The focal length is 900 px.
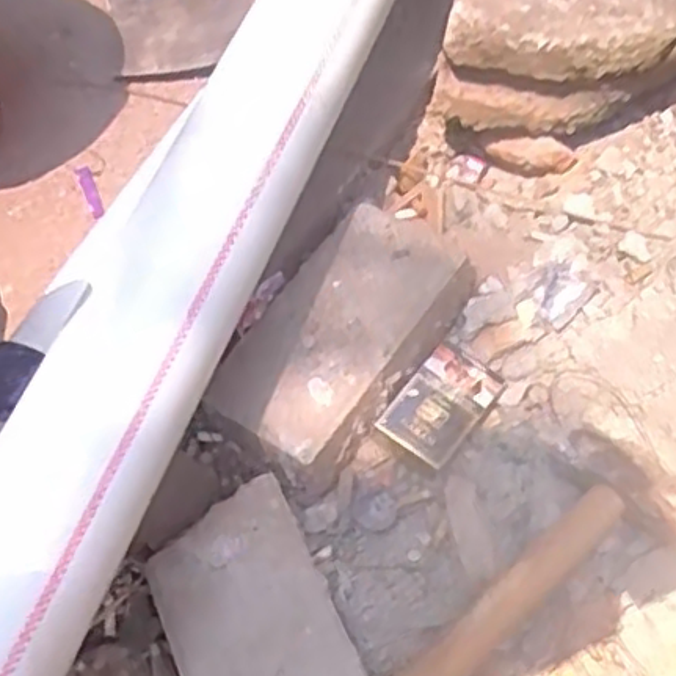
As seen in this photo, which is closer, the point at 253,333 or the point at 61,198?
the point at 253,333

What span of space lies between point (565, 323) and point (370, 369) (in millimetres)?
157

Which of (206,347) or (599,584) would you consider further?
(599,584)

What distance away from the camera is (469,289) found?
0.707m

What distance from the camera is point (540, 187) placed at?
0.757 metres

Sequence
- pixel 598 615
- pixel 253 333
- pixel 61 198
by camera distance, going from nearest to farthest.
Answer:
pixel 598 615 < pixel 253 333 < pixel 61 198

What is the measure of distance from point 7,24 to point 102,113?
13.1 centimetres

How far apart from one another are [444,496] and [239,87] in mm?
303

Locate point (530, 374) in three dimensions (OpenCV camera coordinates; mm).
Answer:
(145, 28, 676)

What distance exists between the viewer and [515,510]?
0.626m

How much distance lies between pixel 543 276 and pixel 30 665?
1.484 ft

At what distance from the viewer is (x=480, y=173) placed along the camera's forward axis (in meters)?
0.801

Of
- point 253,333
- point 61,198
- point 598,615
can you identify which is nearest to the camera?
point 598,615

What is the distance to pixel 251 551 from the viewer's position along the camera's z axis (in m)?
0.581

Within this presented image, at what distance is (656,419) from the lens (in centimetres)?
62.5

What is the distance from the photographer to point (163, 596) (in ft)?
1.913

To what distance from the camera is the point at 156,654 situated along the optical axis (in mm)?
580

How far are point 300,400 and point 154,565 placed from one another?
14.8 cm

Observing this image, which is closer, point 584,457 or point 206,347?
point 206,347

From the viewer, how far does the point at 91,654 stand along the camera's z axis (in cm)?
56.8

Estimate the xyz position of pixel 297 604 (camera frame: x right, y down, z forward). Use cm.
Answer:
(-2.6, 16.7, 55.3)

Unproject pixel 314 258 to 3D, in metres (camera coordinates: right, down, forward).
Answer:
(-0.018, -0.060, 0.679)

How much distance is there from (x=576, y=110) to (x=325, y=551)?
38.6cm
